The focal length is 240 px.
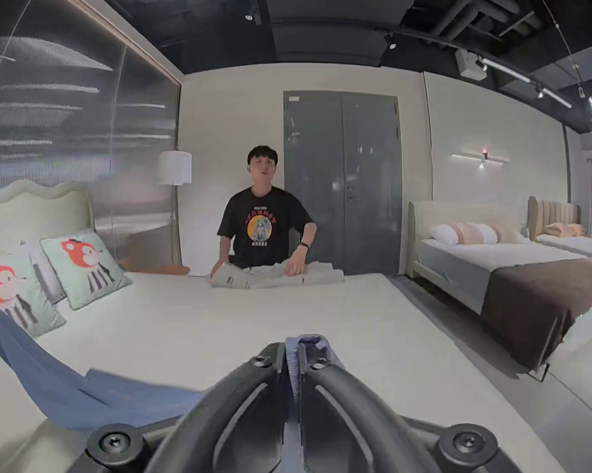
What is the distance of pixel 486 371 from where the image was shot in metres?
0.95

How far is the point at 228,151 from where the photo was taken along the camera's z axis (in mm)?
2766

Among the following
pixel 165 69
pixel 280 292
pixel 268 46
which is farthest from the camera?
pixel 268 46

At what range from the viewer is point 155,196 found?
2.35m

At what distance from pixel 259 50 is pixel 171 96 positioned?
4.214 ft

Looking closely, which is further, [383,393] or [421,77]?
[421,77]

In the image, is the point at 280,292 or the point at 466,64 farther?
the point at 466,64

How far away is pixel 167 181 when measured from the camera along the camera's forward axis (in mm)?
2066

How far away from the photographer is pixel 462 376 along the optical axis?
0.45 m

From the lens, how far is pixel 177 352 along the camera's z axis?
0.60 meters

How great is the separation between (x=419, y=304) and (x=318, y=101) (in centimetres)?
253.1

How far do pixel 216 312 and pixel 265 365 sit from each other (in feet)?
2.91

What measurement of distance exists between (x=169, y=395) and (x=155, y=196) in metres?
2.41

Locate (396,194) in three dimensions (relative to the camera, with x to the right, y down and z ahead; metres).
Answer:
(1.243, -0.517, 2.803)

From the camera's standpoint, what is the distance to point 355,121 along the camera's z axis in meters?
2.69

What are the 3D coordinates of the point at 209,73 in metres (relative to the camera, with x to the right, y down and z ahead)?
(-1.157, -2.181, 2.637)

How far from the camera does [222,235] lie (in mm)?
1556

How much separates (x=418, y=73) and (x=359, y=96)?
99.5 cm

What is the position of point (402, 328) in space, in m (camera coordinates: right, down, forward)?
(0.363, 0.311, 0.733)

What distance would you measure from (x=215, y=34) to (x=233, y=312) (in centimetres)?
367.4

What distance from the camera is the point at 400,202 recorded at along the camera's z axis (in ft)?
9.23

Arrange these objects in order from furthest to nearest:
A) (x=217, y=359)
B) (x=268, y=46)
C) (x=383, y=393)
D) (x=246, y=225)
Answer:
(x=268, y=46), (x=246, y=225), (x=217, y=359), (x=383, y=393)

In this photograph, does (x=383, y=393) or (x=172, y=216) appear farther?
(x=172, y=216)
